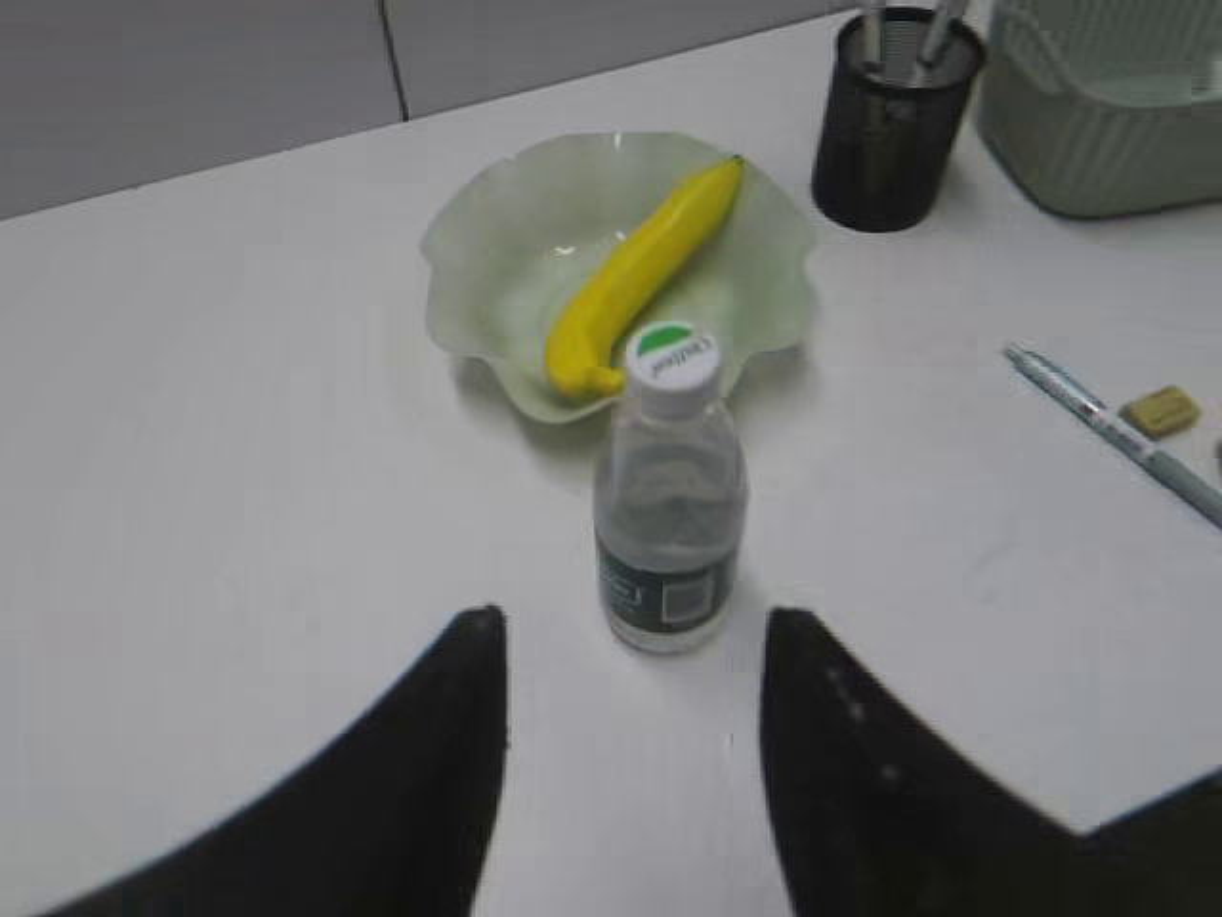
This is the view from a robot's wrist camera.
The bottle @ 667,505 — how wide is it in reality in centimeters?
5.5
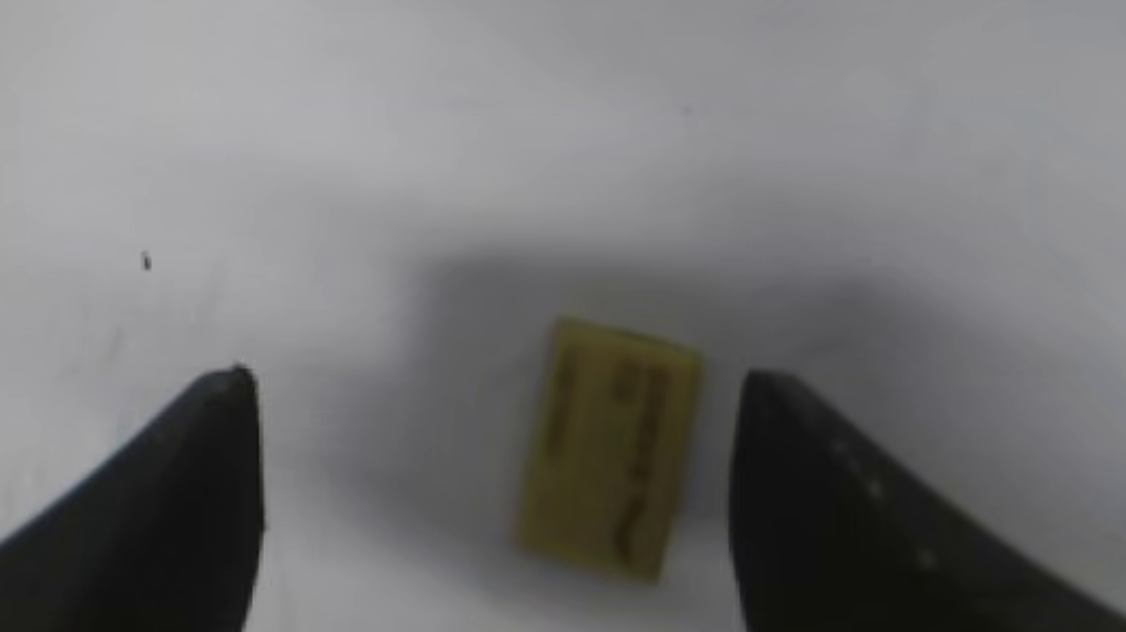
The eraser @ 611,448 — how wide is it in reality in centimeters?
2.2
